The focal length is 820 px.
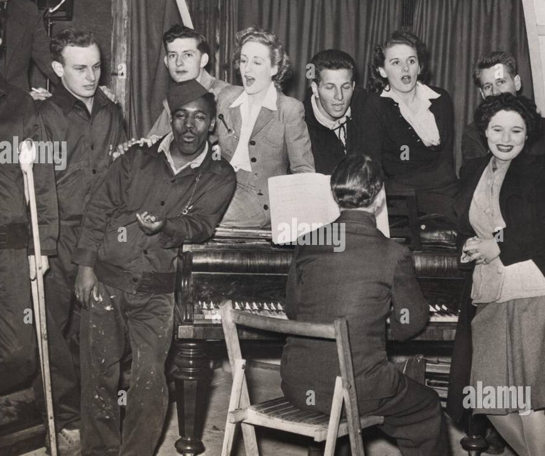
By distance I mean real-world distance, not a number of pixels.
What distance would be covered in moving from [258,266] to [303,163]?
2.91ft

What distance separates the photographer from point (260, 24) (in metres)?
7.31

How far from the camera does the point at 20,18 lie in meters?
4.43

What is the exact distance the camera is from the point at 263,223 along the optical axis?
183 inches

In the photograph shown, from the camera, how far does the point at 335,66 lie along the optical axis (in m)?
4.74

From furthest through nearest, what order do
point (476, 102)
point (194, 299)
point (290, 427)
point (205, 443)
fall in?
point (476, 102) → point (205, 443) → point (194, 299) → point (290, 427)

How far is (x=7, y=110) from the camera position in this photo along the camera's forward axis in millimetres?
4211

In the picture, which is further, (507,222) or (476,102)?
(476,102)

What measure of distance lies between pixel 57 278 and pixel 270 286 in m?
1.22

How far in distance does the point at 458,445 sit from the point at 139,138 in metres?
2.71

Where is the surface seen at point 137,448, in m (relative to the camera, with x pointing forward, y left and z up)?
(4.06, 0.67, -1.09)

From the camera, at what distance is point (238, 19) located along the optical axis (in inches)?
288

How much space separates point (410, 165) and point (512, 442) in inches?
74.7

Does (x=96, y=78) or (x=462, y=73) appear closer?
(x=96, y=78)

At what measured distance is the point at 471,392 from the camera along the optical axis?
3.78 meters

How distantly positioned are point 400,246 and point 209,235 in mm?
1095

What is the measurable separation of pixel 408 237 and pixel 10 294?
2.03m

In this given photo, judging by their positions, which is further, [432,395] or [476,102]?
[476,102]

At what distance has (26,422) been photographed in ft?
14.6

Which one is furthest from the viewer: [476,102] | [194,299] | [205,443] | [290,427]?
[476,102]

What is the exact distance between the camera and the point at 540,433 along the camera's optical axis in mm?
3630

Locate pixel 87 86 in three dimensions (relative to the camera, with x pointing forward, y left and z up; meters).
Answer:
(4.51, 0.99, 0.76)

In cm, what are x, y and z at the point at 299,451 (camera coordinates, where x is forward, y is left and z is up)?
(463, -16, -128)
